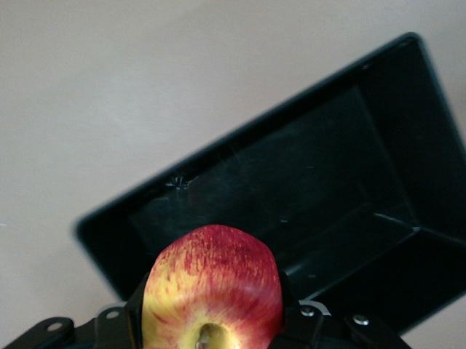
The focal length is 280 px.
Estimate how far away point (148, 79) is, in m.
0.300
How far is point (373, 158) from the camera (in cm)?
34.2
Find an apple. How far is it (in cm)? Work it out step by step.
Location: (211, 287)
Endpoints: (145, 286), (280, 286)
Apparent size = 280 - 145 = 135 px
True size ≈ 5.9 cm
Distance from the camera = focal length × true size / apparent size = 280 × 5.9 / 135 = 12.2 cm
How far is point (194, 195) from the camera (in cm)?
31.8
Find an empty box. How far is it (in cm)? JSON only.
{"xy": [327, 182], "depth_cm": 33.8}
